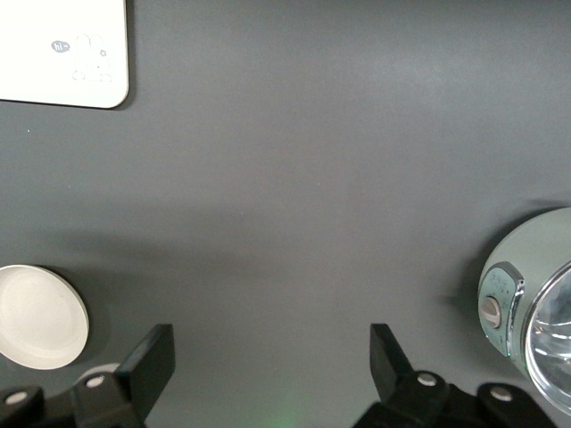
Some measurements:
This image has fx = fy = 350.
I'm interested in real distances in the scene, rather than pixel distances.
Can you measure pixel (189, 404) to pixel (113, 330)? 197 mm
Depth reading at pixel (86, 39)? 486 mm
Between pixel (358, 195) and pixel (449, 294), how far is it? 215 mm
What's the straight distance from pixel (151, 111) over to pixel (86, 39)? 130 mm
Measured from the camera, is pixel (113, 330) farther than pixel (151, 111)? Yes
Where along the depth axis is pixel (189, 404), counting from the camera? 638 mm
